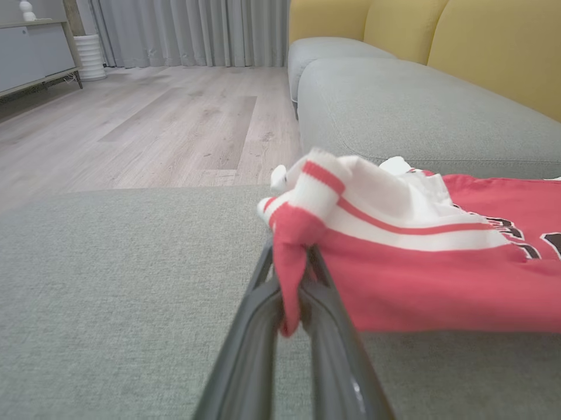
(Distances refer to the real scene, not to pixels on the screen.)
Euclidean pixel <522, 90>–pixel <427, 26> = 2.5 ft
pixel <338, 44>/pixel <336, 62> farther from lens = pixel <338, 44>
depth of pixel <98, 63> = 8.6 ft
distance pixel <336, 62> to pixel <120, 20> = 10.0 ft
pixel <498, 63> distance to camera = 2.9 ft
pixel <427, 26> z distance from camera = 4.4 ft
